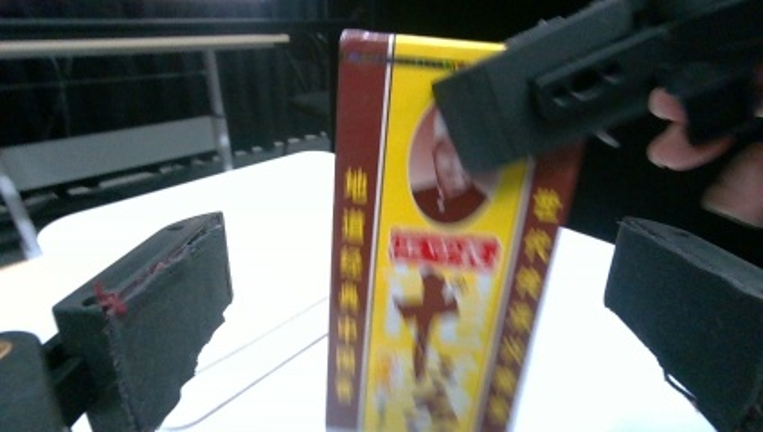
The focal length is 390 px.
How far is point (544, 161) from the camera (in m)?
0.079
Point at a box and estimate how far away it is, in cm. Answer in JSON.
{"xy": [447, 233], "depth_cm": 8.8}
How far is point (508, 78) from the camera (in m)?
0.068
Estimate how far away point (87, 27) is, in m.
0.883
